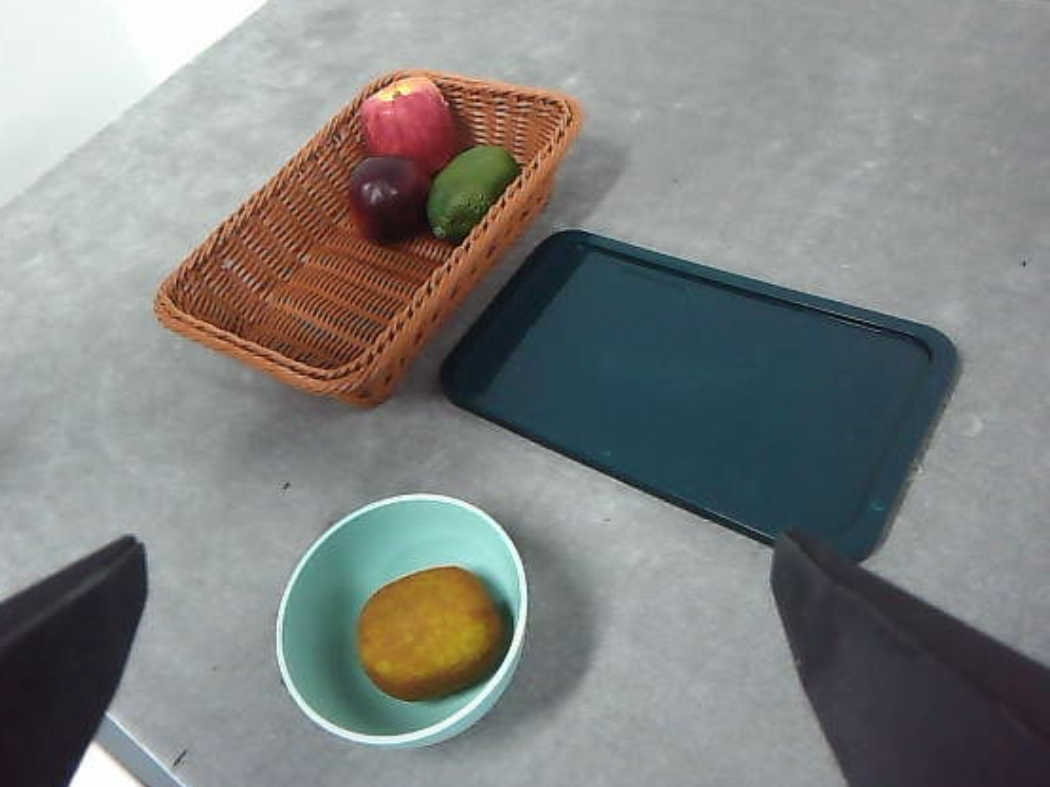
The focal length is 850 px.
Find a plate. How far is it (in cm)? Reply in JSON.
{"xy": [702, 387], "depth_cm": 49.4}
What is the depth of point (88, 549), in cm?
52.5
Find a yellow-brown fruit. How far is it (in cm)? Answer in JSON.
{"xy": [431, 634], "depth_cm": 39.7}
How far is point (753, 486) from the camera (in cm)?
44.7
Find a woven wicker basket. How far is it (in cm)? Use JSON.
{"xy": [359, 245], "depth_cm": 63.4}
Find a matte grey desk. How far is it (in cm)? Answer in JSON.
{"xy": [897, 112], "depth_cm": 61.0}
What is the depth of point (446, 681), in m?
0.40
